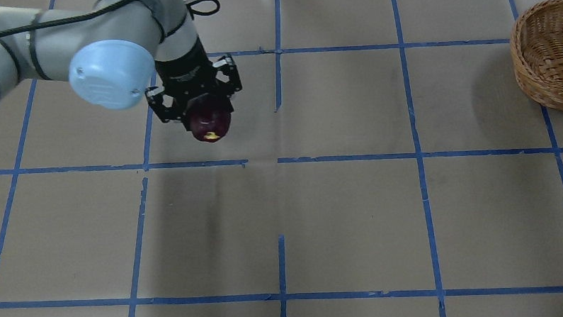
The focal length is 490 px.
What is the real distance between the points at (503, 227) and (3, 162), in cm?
88.7
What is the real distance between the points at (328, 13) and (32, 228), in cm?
69.6
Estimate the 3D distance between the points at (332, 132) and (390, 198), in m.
0.159
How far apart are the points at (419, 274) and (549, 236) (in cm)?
22.3
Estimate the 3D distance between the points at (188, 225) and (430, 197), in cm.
41.4
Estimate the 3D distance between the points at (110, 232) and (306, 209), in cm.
33.7
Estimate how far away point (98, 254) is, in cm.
83.2
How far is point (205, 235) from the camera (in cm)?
83.5
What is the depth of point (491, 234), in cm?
80.7
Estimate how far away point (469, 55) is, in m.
0.950
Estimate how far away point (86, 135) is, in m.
0.933
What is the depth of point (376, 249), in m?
0.806
